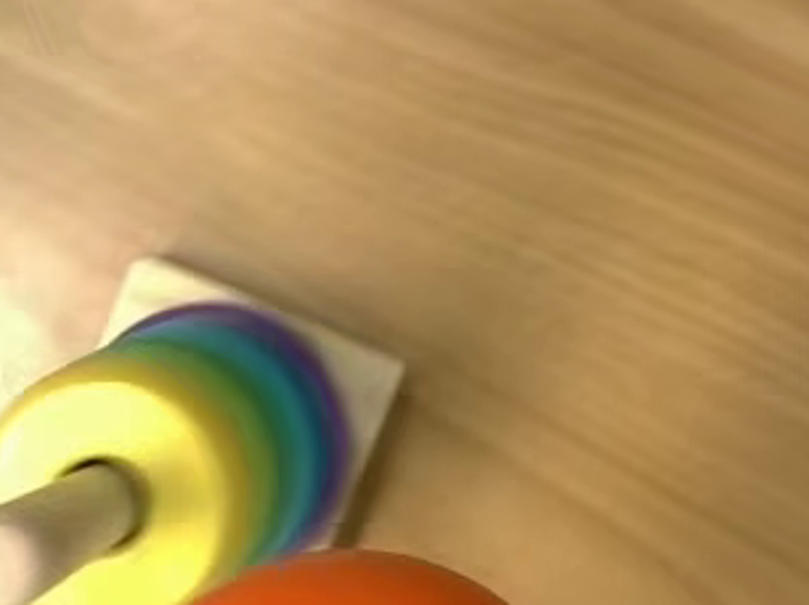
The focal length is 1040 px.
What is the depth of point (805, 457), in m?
0.311
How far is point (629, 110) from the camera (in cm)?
31.0
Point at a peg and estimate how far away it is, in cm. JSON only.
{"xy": [49, 537], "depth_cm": 13.7}
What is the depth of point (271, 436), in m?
0.214
